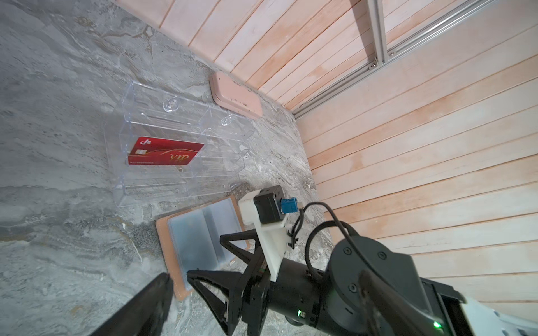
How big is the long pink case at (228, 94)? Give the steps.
Actual size ≈ 15.7 cm
Opposite edges: (209, 81), (261, 115)
Size in the image = √((261 − 209)² + (115 − 81)²) = 62 px
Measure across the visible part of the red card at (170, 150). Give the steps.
Actual size ≈ 8.4 cm
Opposite edges: (131, 150), (198, 151)
Size in the image = √((198 − 131)² + (151 − 150)²) = 67 px
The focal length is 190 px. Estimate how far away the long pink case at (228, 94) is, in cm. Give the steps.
Depth = focal length × actual size / size in the image = 190 × 15.7 / 62 = 48.1 cm
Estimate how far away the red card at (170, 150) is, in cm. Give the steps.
Depth = focal length × actual size / size in the image = 190 × 8.4 / 67 = 23.8 cm
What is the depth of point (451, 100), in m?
0.61
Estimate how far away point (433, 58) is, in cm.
63.1
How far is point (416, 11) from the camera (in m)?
0.56
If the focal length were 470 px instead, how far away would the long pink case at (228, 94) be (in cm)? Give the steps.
Depth = focal length × actual size / size in the image = 470 × 15.7 / 62 = 119.0 cm
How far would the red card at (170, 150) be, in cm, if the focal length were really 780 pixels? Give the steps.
Depth = focal length × actual size / size in the image = 780 × 8.4 / 67 = 97.8 cm
